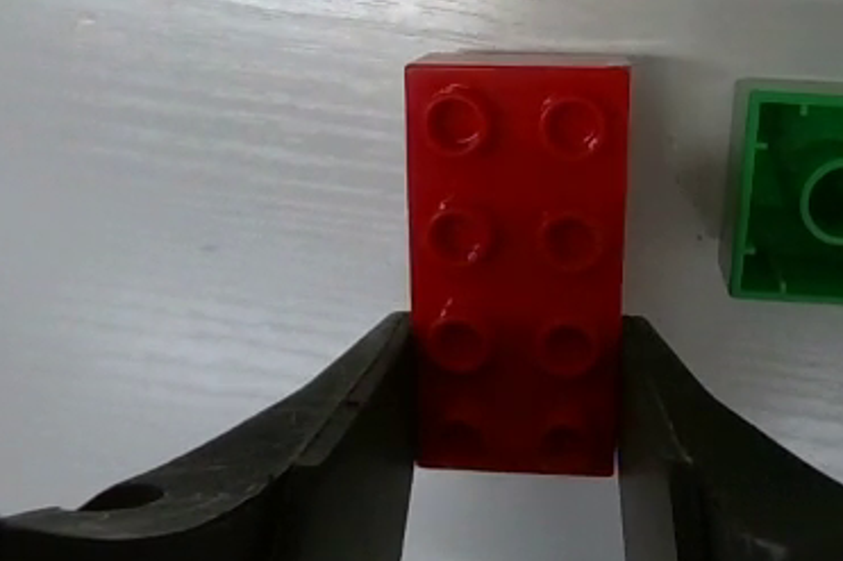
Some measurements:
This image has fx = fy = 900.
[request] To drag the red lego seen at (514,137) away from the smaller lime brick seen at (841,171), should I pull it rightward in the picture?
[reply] no
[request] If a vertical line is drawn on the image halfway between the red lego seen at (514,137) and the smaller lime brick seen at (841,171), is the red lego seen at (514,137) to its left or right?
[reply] left
